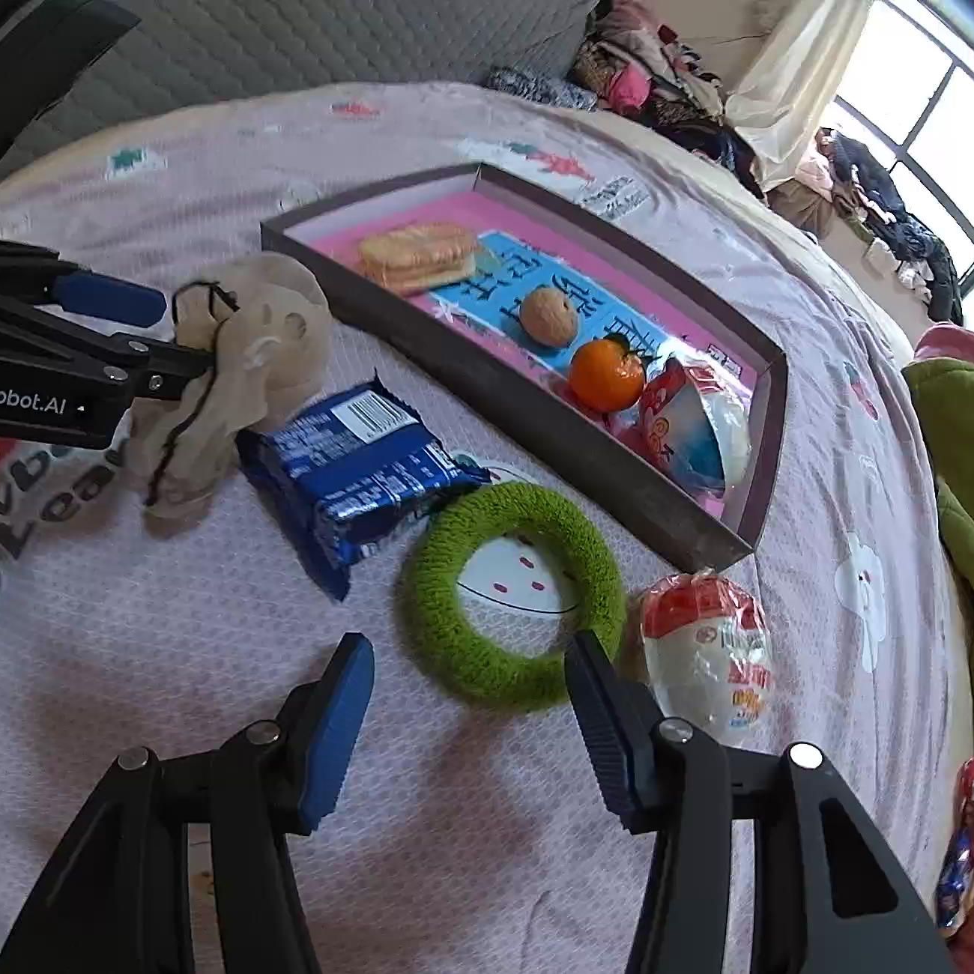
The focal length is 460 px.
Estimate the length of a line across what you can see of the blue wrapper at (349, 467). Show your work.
Physical span ≈ 5.9 cm
Endpoints: (282, 522), (417, 414)
Span in the image = √((417 - 282)² + (522 - 414)²) = 173 px
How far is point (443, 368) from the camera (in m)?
0.199
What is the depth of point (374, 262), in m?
0.203
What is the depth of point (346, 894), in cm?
9.4
